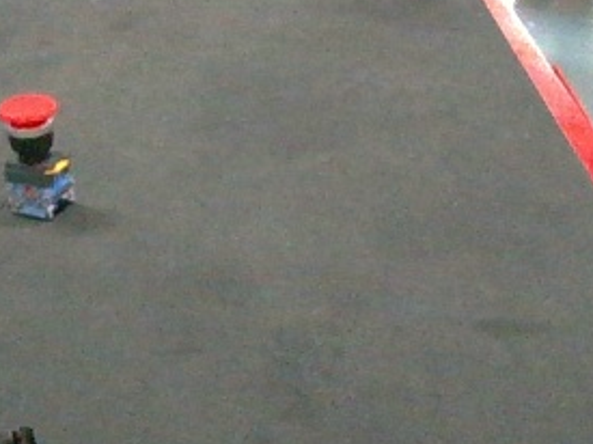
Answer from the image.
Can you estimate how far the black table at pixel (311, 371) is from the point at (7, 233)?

Approx. 247mm

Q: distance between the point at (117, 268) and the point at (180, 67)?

Approx. 393mm

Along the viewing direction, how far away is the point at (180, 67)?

Approx. 892mm

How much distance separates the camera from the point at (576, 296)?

Approx. 523mm

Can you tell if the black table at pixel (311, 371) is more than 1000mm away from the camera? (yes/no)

No

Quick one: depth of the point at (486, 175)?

Approx. 676mm

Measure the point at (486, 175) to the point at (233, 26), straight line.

Approx. 444mm

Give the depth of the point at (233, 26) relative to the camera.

Approx. 1012mm

